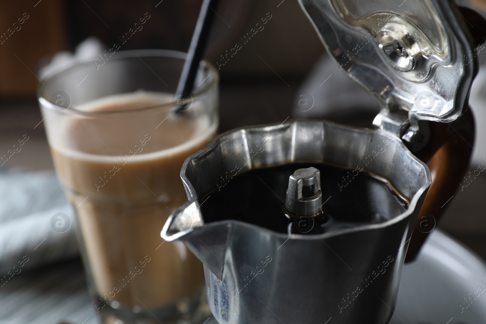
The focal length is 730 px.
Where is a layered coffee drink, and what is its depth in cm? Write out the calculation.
Position in the image: (131, 196)
Edge pixels: (119, 94), (143, 308)
Apparent size = sqrt((143 - 119)^2 + (308 - 94)^2) = 215 px
Real size: about 9.5 cm
Distance from the camera = focal length * real size / apparent size = 730 * 9.5 / 215 = 32.3 cm
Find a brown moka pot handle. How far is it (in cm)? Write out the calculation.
Position in the image: (443, 174)
Edge pixels: (412, 260), (469, 109)
Apparent size = sqrt((469 - 412)^2 + (260 - 109)^2) = 161 px
Real size: about 6.3 cm
Distance from the camera = focal length * real size / apparent size = 730 * 6.3 / 161 = 28.6 cm
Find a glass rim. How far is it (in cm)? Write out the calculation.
Position in the image: (124, 56)
Edge pixels: (37, 94), (216, 71)
Apparent size = sqrt((216 - 37)^2 + (94 - 71)^2) = 180 px
Real size: about 8.3 cm
Distance from the camera = focal length * real size / apparent size = 730 * 8.3 / 180 = 33.7 cm
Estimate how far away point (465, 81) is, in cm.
24.1
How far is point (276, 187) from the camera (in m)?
0.267
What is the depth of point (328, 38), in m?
0.285
